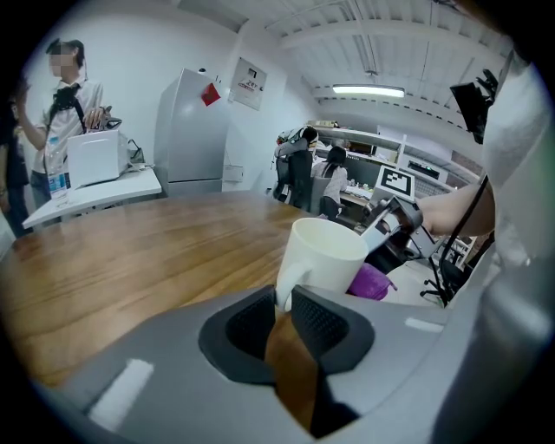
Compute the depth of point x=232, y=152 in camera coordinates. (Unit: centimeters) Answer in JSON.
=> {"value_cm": 155.2}
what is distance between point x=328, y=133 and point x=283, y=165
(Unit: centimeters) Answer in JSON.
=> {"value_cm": 174.6}
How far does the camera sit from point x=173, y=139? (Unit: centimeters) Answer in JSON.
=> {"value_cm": 71.0}
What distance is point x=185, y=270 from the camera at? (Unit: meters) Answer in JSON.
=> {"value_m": 0.159}
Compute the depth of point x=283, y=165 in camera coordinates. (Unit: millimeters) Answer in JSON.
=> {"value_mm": 1931}
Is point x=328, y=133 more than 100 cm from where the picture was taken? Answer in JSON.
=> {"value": true}
